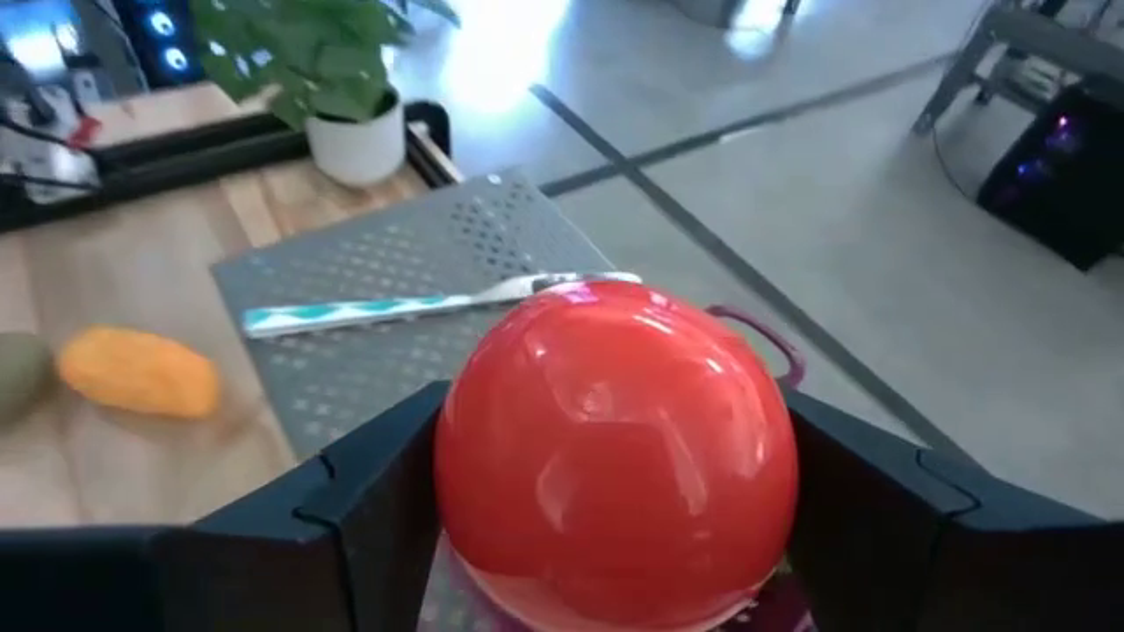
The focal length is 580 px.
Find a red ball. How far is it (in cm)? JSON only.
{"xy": [612, 429], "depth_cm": 7.0}
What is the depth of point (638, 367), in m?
0.074
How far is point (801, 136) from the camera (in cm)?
241.0
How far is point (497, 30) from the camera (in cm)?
272.1
